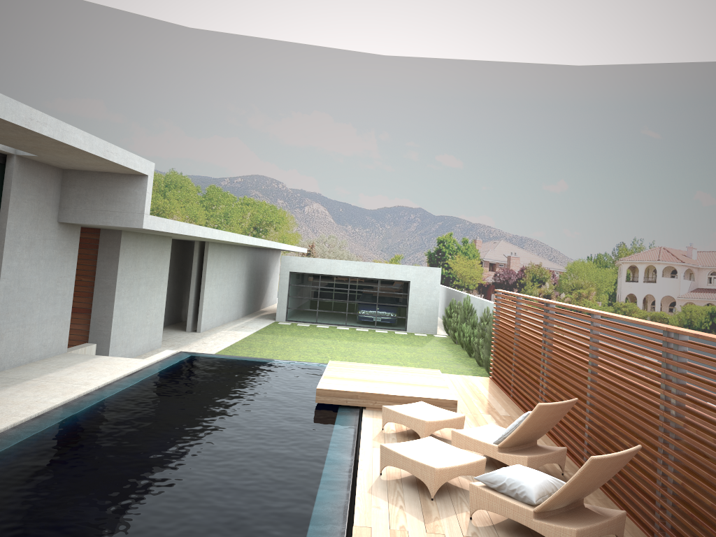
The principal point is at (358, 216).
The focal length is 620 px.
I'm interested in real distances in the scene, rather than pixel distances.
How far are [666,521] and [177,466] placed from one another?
4297mm

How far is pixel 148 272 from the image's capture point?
1511 centimetres

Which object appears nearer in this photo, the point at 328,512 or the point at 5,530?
the point at 5,530

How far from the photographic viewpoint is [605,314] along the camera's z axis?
638 centimetres

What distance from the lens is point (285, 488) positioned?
18.3 ft

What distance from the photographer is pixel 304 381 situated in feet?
34.2

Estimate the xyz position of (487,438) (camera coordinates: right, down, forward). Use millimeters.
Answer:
(1399, 2409, 6702)

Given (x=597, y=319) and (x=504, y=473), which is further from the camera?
(x=597, y=319)

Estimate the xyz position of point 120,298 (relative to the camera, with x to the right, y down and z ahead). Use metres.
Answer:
(-5.21, 1.79, 13.56)

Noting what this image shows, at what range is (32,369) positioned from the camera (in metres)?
9.65

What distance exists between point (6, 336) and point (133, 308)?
492 cm

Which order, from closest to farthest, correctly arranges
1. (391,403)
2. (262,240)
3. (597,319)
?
(597,319), (391,403), (262,240)

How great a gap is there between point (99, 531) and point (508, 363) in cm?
762

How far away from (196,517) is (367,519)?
136 cm

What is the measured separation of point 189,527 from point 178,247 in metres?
18.1

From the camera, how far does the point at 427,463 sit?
223 inches

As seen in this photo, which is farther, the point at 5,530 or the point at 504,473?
the point at 504,473

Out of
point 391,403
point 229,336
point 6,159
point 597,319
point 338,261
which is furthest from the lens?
point 338,261

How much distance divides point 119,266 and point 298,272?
13.2m

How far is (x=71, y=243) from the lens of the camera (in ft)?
36.8

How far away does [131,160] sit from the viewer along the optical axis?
9.88 metres

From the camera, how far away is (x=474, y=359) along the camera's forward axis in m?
19.2

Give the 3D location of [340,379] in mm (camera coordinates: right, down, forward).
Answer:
(-276, 2517, 9561)
